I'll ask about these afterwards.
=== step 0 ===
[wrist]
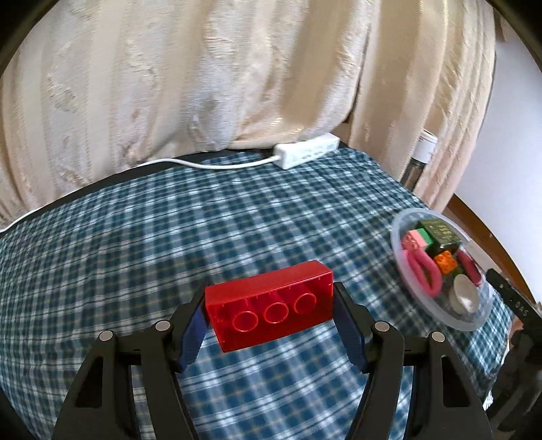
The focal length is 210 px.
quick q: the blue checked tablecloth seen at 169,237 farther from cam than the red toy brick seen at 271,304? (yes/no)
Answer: Yes.
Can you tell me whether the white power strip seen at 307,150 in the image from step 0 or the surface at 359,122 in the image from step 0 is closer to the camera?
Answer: The white power strip seen at 307,150 in the image from step 0.
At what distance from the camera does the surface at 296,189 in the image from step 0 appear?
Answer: 0.346 m.
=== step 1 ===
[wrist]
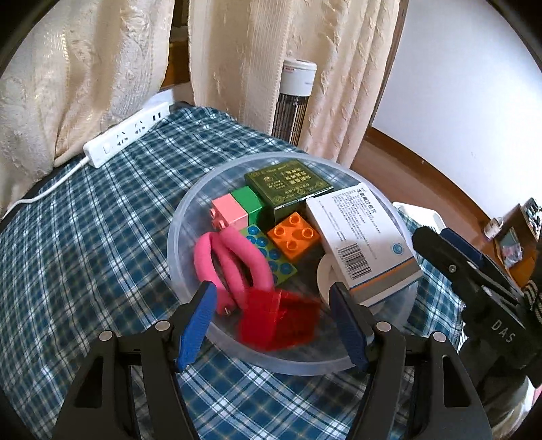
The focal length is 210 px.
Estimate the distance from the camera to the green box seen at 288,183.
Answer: 0.193 m.
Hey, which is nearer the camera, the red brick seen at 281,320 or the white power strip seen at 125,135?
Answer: The red brick.
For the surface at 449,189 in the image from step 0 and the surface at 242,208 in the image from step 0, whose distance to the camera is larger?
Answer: The surface at 449,189 in the image from step 0.
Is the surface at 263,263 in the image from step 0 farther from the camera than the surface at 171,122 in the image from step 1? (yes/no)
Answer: No.
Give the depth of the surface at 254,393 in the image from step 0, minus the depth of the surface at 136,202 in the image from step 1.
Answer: -0.067 m.
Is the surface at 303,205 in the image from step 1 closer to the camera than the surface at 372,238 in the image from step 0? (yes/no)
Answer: Yes.
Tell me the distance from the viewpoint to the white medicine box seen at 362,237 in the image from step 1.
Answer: 0.150 m.
